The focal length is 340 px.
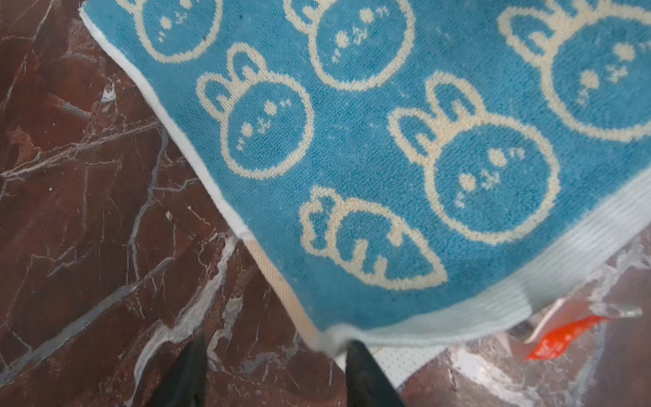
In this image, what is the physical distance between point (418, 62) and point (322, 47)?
4.5 centimetres

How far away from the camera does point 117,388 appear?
18.4 centimetres

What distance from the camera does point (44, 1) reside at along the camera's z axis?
0.621 ft

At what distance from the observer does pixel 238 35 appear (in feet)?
0.551

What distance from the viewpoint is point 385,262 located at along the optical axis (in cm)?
15.8

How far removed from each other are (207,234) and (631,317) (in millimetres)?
180

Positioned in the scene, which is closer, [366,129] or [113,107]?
[366,129]

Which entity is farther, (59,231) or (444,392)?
(59,231)

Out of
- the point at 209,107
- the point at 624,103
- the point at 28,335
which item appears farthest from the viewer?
the point at 28,335

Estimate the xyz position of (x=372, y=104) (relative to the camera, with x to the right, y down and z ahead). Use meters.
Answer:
(0.020, -0.043, 0.158)

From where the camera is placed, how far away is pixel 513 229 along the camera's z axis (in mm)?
151

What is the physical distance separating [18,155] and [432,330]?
253 millimetres

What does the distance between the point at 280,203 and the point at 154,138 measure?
0.083 meters

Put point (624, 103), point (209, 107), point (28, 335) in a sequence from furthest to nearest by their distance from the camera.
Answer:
point (28, 335)
point (209, 107)
point (624, 103)

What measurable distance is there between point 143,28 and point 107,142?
0.215 feet

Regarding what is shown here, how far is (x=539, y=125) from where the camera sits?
0.149m

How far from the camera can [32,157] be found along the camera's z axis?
0.191 meters

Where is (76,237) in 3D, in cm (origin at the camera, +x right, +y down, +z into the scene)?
(-14.7, 1.9, 18.7)

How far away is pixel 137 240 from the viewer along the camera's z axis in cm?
18.2

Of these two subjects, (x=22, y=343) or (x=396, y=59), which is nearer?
(x=396, y=59)

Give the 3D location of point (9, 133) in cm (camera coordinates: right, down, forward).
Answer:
(-20.5, -4.2, 19.3)

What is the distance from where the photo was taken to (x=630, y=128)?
146 mm

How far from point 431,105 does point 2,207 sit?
25.8cm
